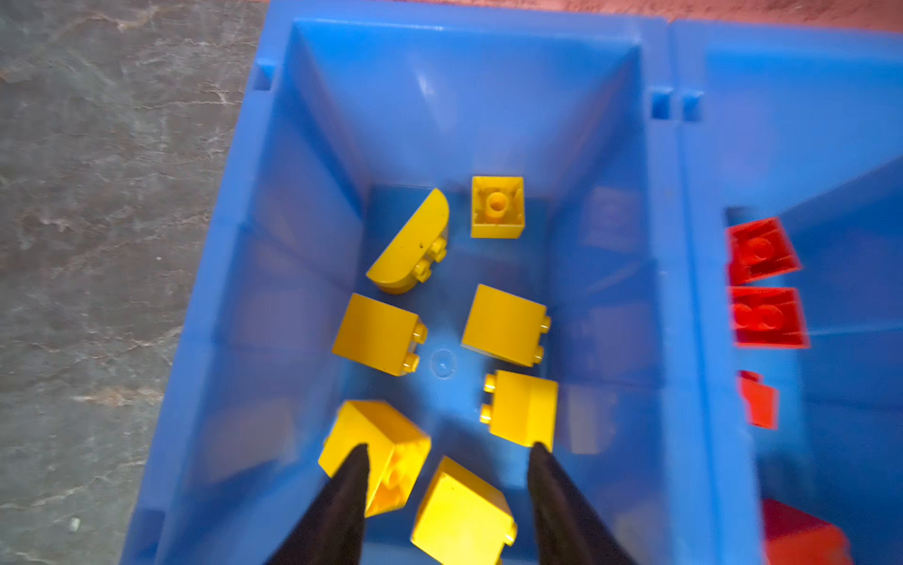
Q1. Suppose I rotate this shot 90° clockwise to make it portrait. Will the yellow brick near (x=509, y=322) sit higher or lower in the frame than the yellow block near (x=371, y=422)?
(A) lower
(B) higher
A1. A

Q2. To stop the yellow brick near (x=509, y=322) from being pushed sideways into the yellow block near (x=371, y=422), which side of the yellow brick near (x=509, y=322) should a stopper go on, right or left, as the camera sees it?
(A) left
(B) right
A2. A

